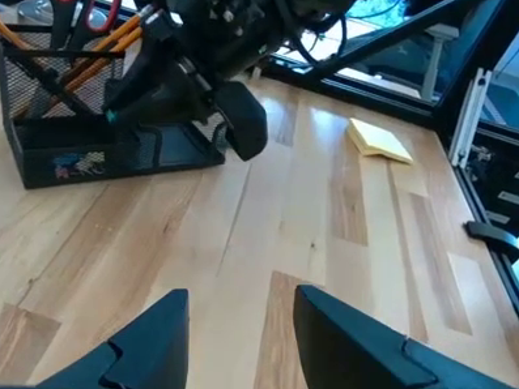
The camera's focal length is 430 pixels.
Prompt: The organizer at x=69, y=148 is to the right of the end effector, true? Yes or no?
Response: No.

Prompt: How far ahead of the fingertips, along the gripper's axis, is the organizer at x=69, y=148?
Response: I'd say 27.2 centimetres.

